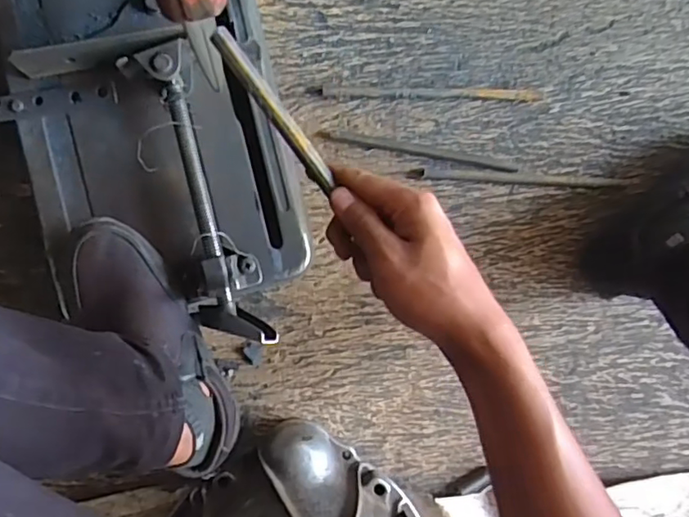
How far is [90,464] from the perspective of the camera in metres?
0.399

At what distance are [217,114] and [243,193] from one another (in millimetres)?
82

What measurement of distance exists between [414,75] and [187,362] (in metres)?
0.406

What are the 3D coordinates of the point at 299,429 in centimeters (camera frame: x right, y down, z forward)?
(-4.9, 18.3, 60.8)

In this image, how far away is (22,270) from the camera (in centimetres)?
62.2

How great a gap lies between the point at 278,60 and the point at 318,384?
1.224ft

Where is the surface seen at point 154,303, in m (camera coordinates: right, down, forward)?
(-0.172, 0.041, 0.514)

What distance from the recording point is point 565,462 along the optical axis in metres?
0.294

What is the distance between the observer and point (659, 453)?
677 mm

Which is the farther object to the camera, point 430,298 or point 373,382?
point 373,382

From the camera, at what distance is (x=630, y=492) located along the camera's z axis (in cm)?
67.5

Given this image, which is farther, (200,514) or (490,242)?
(490,242)

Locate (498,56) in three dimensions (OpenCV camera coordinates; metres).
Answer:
(0.181, -0.237, 0.666)

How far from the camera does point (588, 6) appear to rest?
673mm

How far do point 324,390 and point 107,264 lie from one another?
0.914ft

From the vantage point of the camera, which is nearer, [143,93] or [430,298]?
[430,298]

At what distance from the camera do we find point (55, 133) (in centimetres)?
55.9

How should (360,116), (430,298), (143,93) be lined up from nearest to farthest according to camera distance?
(430,298) < (143,93) < (360,116)

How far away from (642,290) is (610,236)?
12.5cm

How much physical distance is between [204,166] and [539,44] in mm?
417

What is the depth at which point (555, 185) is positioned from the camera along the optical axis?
0.671 m

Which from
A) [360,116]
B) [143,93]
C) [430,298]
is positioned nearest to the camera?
[430,298]

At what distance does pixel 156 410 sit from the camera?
0.460 metres
